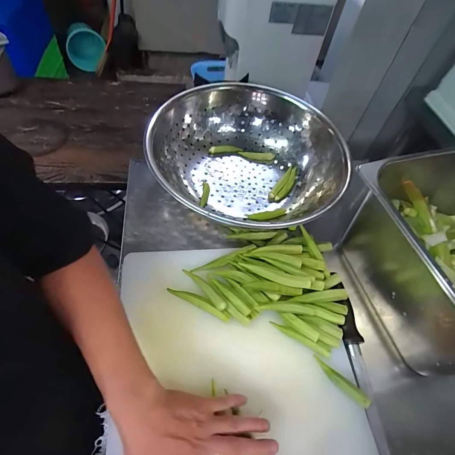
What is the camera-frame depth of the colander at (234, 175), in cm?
61.0
